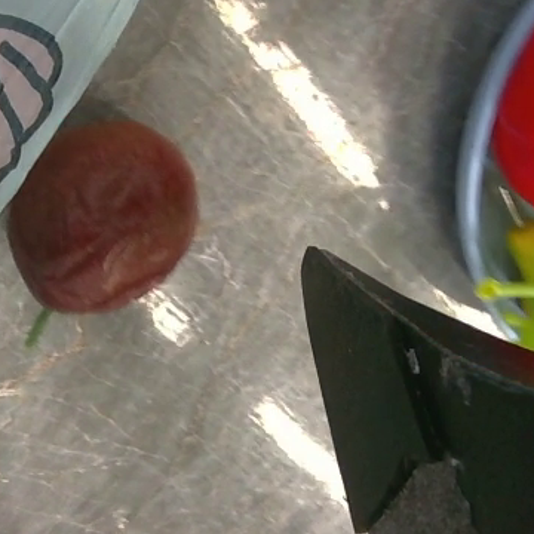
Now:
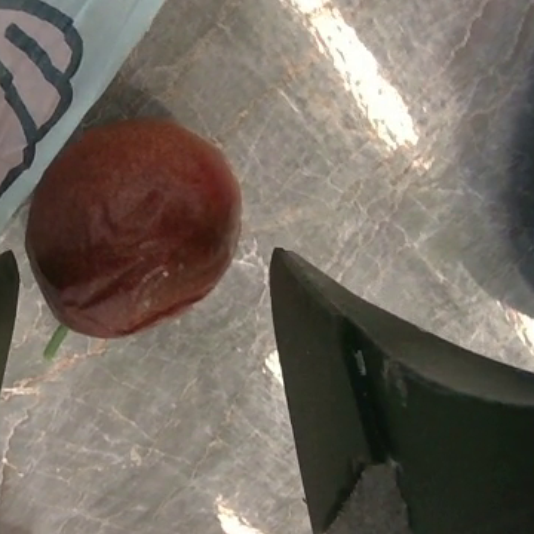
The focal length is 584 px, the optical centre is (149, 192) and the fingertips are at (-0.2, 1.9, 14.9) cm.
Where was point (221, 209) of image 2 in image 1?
[180, 191]
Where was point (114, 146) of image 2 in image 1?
[87, 140]
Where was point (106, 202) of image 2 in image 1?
[79, 185]
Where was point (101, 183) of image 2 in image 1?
[75, 169]
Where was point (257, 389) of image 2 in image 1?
[226, 381]
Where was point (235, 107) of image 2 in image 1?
[189, 114]
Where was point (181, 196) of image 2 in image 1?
[143, 177]
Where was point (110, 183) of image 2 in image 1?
[83, 168]
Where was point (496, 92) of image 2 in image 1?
[413, 95]
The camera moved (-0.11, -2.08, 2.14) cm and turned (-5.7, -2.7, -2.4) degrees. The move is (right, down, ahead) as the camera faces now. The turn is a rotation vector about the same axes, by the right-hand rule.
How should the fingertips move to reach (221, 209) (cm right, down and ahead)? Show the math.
Match in image 1: (180, 191)
Lens distortion: small
With the camera's turn undone = (180, 191) rotated by (5.7, 2.7, 2.4) degrees = (209, 134)
Parallax in y = 134 - 209 = -75 px
Pixels from centre = 134 - 192 = -58 px
Depth = (focal length × move down - pixels from centre × move ahead) / parallax = (584 × (-2.08) - (-58) × 2.14) / (-75) = (-1214.72 - (-124.12)) / (-75) = -1090.6 / (-75) = 14.5 cm
Right of the camera = (x - centre x) × depth / focal length = (221 - 149) × 14.5 / 584 = 1.8 cm
Down from the camera = (y - centre y) × depth / focal length = (209 - 192) × 14.5 / 584 = 0.4 cm
From the fingertips = (right, down, depth) - fingertips = (1.8, 0.4, 14.5) - (-0.2, 1.9, 14.9) = (2.0, -1.5, -0.4) cm
Between the fingers? maybe
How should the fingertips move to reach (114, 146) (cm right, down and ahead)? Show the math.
Match in image 1: (87, 140)
Lens distortion: small
With the camera's turn undone = (87, 140) rotated by (5.7, 2.7, 2.4) degrees = (118, 79)
Parallax in y = 79 - 146 = -67 px
Pixels from centre = 79 - 192 = -113 px
Depth = (focal length × move down - pixels from centre × move ahead) / parallax = (584 × (-2.08) - (-113) × 2.14) / (-67) = (-1214.72 - (-241.82)) / (-67) = -972.9 / (-67) = 14.5 cm
Right of the camera = (x - centre x) × depth / focal length = (114 - 149) × 14.5 / 584 = -0.9 cm
Down from the camera = (y - centre y) × depth / focal length = (146 - 192) × 14.5 / 584 = -1.1 cm
From the fingertips = (right, down, depth) - fingertips = (-0.9, -1.1, 14.5) - (-0.2, 1.9, 14.9) = (-0.7, -3.0, -0.4) cm
Between the fingers? no
